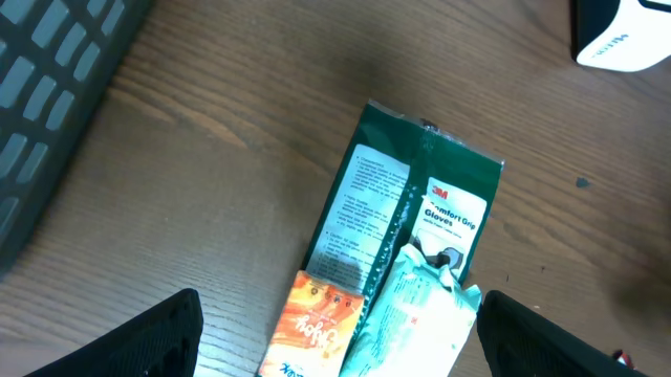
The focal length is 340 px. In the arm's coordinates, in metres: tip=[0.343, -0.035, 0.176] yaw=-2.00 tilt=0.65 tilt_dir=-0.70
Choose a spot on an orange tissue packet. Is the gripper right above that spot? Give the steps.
Orange tissue packet: at (312, 334)
Spot straight below the gripper: (291, 267)
Error right in the image ≈ 0.014 m
Error up in the image ≈ -0.042 m
Image right, in the arm's axes = (cos(yaw), sin(yaw)) = (cos(-2.00), sin(-2.00)) = (-0.416, -0.909)
Image up, in the arm's axes = (-sin(yaw), cos(yaw)) = (0.909, -0.416)
Move = error right × image right + error up × image up = 0.014 × (-0.416, -0.909) + (-0.042) × (0.909, -0.416) = (-0.044, 0.005) m
Target = tip + move = (0.343, -0.035) + (-0.044, 0.005) = (0.299, -0.030) m
Length of the move = √((-0.044)² + 0.005²) = 0.044 m
Lined up (within 0.02 m)? 0.044 ≥ 0.02, so no
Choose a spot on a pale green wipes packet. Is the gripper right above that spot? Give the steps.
Pale green wipes packet: at (409, 345)
Spot straight below the gripper: (291, 267)
Error right in the image ≈ 0.084 m
Error up in the image ≈ -0.053 m
Image right, in the arm's axes = (cos(yaw), sin(yaw)) = (cos(-2.00), sin(-2.00)) = (-0.416, -0.909)
Image up, in the arm's axes = (-sin(yaw), cos(yaw)) = (0.909, -0.416)
Move = error right × image right + error up × image up = 0.084 × (-0.416, -0.909) + (-0.053) × (0.909, -0.416) = (-0.083, -0.054) m
Target = tip + move = (0.343, -0.035) + (-0.083, -0.054) = (0.260, -0.089) m
Length of the move = √((-0.083)² + (-0.054)²) = 0.099 m
Lined up (within 0.02 m)? 0.099 ≥ 0.02, so no
